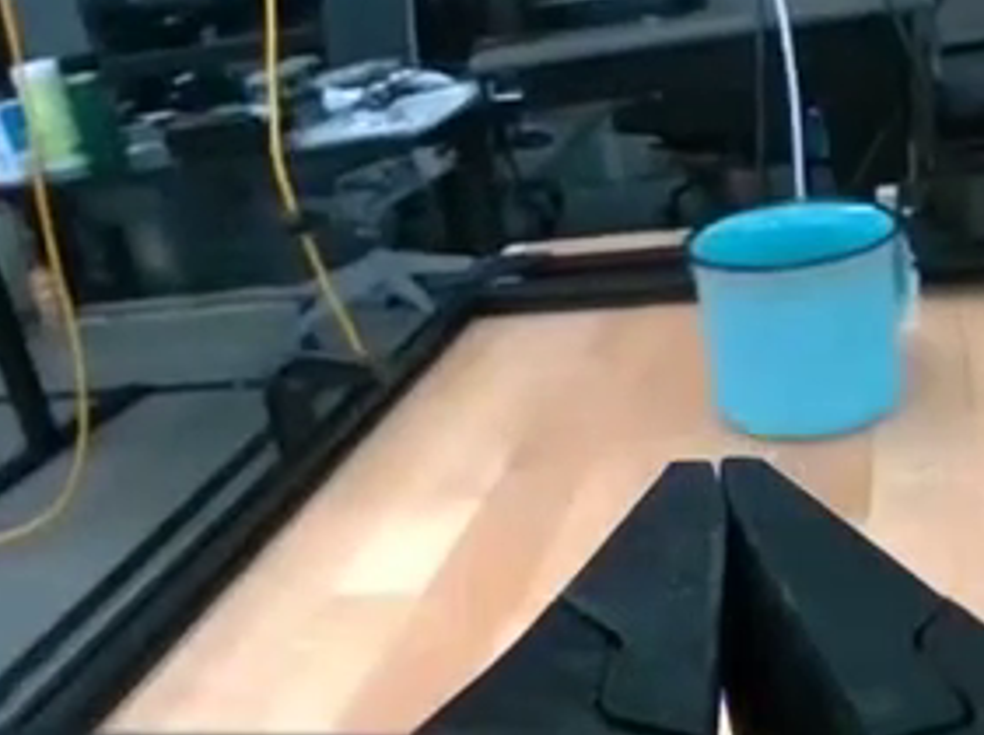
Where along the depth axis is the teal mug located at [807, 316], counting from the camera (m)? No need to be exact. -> roughly 0.54 metres
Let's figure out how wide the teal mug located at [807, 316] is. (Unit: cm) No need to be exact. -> roughly 10 centimetres
